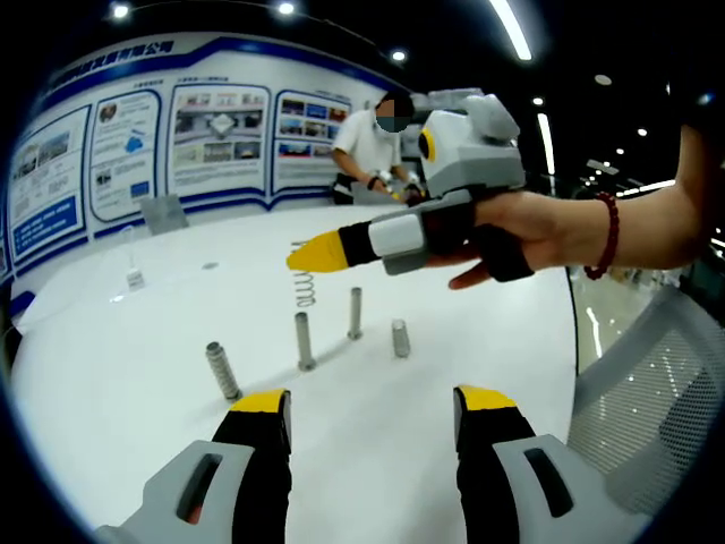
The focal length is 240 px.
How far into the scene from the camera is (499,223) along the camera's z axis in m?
0.144

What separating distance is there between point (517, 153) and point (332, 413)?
0.239m

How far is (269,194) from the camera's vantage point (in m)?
2.104

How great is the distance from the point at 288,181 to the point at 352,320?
232.3 cm

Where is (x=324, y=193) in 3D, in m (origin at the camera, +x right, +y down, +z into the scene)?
(-0.482, -0.951, 2.564)

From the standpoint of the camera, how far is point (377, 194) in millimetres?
1513

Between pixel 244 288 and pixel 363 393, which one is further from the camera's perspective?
pixel 244 288

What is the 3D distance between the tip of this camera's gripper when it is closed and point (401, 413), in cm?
7.9

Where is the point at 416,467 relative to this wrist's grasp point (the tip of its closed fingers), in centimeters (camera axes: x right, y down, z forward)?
(3.0, 7.1, 0.9)

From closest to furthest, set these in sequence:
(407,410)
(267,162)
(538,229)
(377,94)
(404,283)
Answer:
(538,229) → (407,410) → (404,283) → (267,162) → (377,94)

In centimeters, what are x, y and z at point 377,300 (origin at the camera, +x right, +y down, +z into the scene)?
(1.5, 3.4, 34.6)

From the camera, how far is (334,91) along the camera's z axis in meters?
2.092

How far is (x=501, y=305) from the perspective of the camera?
0.348 metres

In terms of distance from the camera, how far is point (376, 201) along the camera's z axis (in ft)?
4.996

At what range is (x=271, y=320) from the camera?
0.280 meters

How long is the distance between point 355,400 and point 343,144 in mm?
1445

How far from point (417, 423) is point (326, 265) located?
0.456ft

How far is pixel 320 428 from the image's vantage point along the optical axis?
15.2 cm

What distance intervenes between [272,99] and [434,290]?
238.0cm

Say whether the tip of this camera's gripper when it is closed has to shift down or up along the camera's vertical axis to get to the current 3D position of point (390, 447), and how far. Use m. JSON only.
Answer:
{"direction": "down", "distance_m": 0.063}

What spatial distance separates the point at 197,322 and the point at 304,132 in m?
2.435

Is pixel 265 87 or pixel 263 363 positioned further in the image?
pixel 265 87

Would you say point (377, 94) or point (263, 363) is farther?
point (377, 94)

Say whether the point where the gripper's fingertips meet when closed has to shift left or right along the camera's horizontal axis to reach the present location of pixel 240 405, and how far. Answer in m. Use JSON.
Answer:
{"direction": "left", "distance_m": 0.058}

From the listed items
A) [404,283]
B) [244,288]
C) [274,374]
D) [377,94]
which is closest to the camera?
[274,374]

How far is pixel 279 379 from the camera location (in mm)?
195

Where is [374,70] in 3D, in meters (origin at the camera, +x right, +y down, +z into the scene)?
(0.094, -2.737, 2.305)
